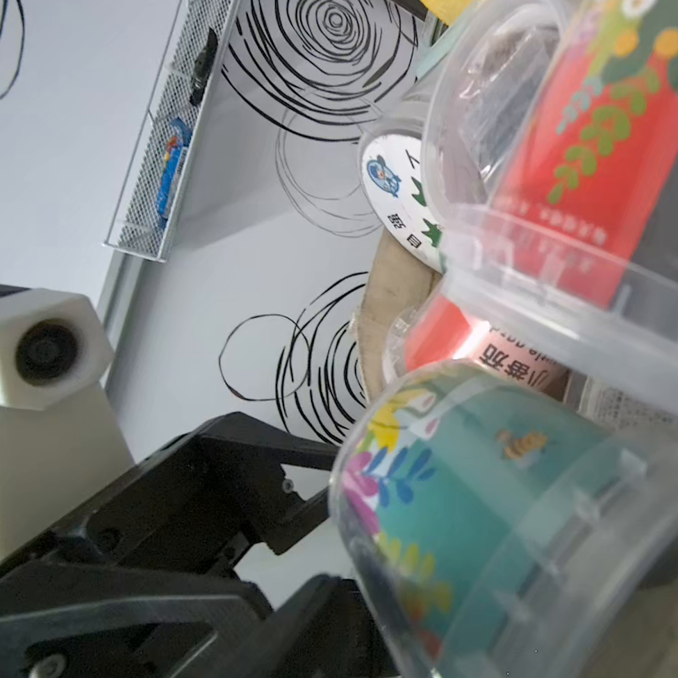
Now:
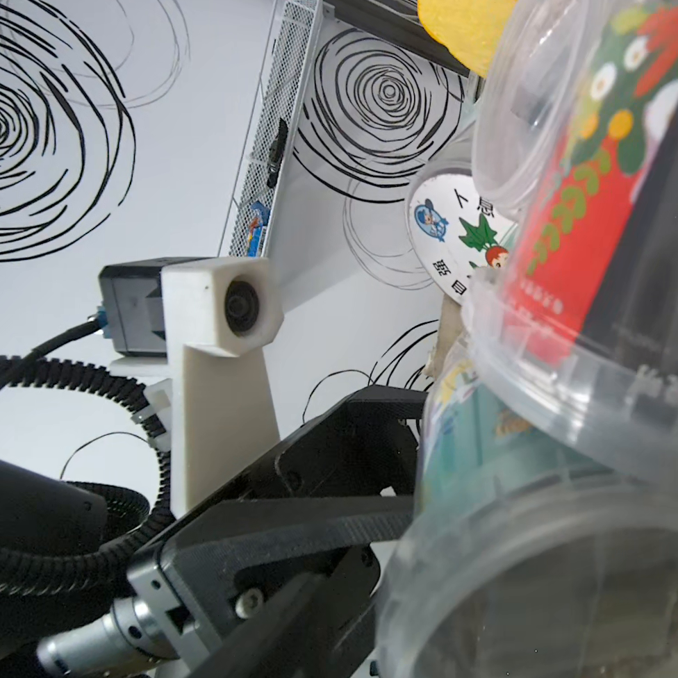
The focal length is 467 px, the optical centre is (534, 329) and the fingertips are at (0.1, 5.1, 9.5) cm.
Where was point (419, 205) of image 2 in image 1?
[371, 159]
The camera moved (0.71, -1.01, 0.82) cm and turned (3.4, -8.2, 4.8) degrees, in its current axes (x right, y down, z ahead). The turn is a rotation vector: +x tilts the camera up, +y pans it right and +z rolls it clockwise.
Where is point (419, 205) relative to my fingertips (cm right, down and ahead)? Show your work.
Same point in image 1: (371, 159)
Lens distortion: small, but non-square pixels can throw off triangulation
Depth by eye: about 19.4 cm
Right of the camera: about -4.8 cm
Down from the camera: about -4.8 cm
Offset = (right, down, depth) - fingertips = (-4.8, -4.8, 19.4) - (0.1, 5.1, 9.5) = (-4.9, -9.9, 9.9) cm
If I closed now, would that point be between the fingertips? no
